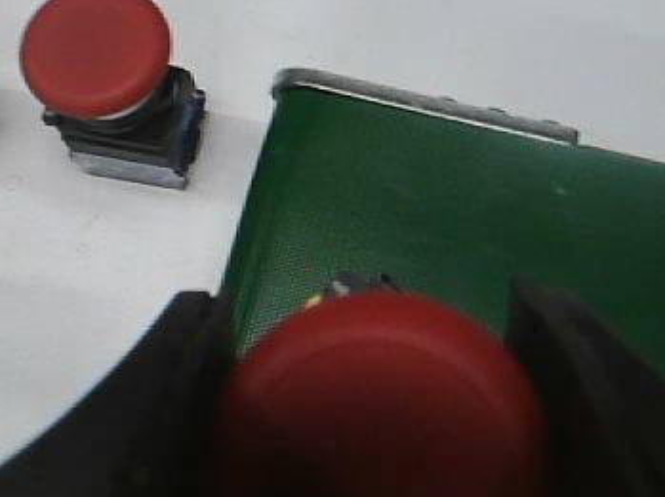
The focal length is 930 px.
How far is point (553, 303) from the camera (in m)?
0.116
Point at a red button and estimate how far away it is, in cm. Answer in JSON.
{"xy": [96, 42], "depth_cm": 23.8}
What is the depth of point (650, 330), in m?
0.223
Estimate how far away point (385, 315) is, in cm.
10.2
